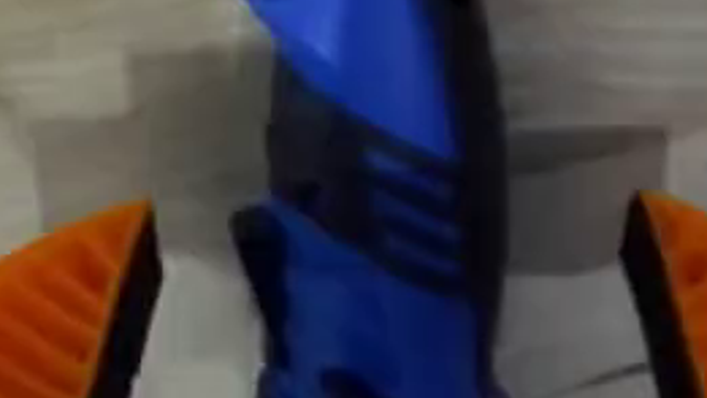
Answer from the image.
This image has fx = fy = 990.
Camera-to-pixel (226, 163) range? Answer in centimetres. Roughly is fine. Number only. 22
How far would I have to move to get from pixel (174, 204) to pixel (307, 215) in a straight line? Answer in centimetres. Roughly is fine. Number only. 5
Assess if pixel (258, 142) is at a larger distance from the camera than pixel (307, 215). yep
Tell me the distance from the viewpoint to pixel (209, 212). Answer in centimetres. Roughly is fine. Number only. 23
